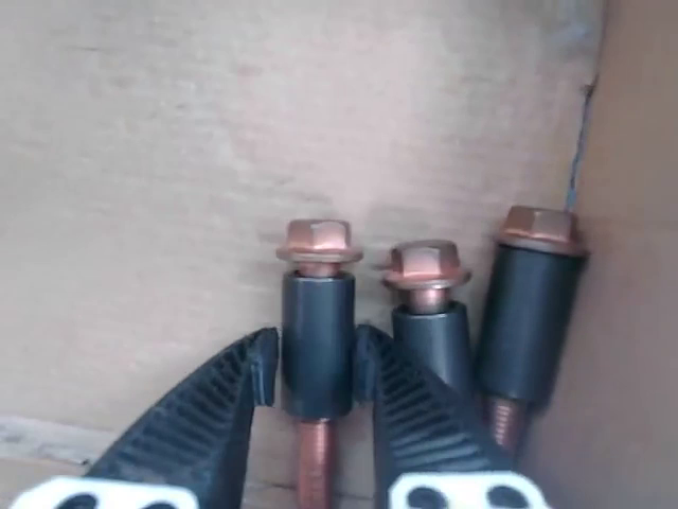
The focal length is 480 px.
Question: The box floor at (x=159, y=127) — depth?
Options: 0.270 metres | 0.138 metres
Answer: 0.138 metres

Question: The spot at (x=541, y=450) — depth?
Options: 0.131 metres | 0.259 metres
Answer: 0.131 metres

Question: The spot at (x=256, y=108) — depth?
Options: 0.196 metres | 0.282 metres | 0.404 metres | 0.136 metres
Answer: 0.136 metres

